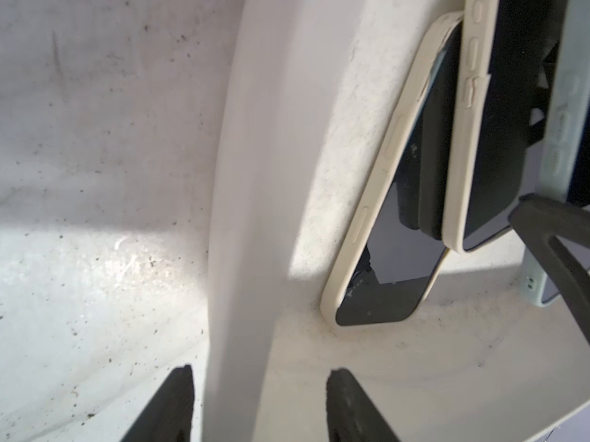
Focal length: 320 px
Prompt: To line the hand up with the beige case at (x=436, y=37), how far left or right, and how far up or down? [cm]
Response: right: 7.3, up: 8.8

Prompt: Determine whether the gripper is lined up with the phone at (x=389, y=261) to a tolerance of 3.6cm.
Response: No

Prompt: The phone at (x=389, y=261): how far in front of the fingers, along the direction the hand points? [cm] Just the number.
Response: 8.6

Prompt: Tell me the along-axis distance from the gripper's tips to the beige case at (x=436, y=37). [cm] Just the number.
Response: 8.7

